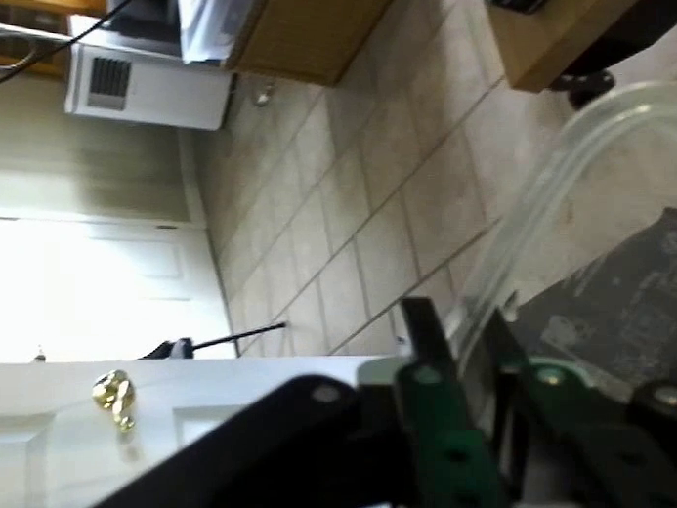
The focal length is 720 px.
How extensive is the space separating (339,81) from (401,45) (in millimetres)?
428

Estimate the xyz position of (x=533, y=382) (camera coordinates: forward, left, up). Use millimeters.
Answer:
(126, -34, -23)

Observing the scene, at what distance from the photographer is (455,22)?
2019 mm

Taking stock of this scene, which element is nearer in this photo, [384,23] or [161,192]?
[384,23]

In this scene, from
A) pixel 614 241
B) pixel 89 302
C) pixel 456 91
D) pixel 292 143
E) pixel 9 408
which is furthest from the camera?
pixel 89 302

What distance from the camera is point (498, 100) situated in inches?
72.59

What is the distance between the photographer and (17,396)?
1120mm

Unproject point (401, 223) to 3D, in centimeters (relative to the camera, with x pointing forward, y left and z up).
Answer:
(223.6, -19.6, 9.5)

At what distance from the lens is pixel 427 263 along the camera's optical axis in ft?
6.914

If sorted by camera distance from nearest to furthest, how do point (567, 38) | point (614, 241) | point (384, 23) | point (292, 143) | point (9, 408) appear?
1. point (614, 241)
2. point (567, 38)
3. point (9, 408)
4. point (384, 23)
5. point (292, 143)

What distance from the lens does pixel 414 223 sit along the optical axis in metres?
2.166

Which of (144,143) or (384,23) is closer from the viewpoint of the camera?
(384,23)

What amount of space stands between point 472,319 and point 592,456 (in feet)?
0.211

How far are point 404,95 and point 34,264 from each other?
2.290 metres

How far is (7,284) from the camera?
347.8cm

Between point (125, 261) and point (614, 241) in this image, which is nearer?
point (614, 241)

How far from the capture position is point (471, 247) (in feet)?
6.313

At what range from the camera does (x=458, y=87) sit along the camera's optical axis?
6.560ft

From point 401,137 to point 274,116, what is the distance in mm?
1092

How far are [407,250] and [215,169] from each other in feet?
6.615

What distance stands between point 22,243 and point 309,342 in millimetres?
1784

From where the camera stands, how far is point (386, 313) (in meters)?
2.304

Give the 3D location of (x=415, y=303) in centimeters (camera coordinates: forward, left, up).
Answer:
(16.5, -1.8, -1.1)
